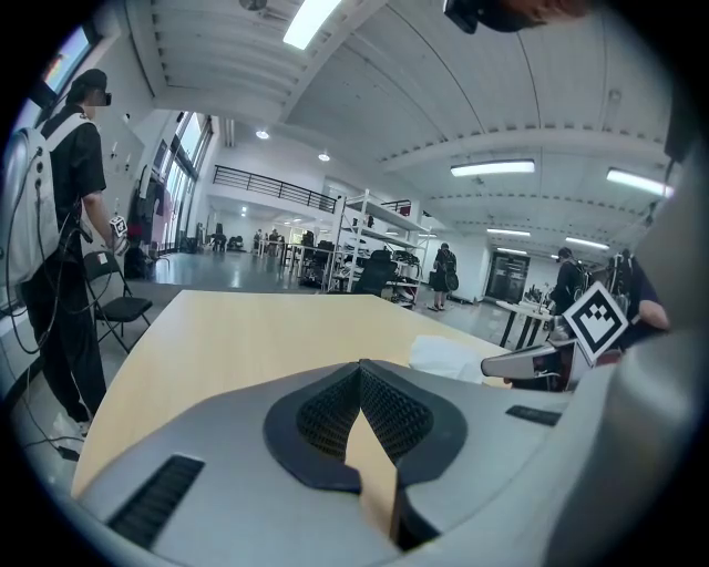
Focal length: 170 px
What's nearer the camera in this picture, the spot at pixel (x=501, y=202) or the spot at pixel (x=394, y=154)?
the spot at pixel (x=394, y=154)
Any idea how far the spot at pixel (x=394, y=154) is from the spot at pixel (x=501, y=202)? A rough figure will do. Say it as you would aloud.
nine feet
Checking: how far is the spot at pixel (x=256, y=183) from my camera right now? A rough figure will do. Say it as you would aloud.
twelve feet
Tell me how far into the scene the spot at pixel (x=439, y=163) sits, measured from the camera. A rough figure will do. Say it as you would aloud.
eight feet
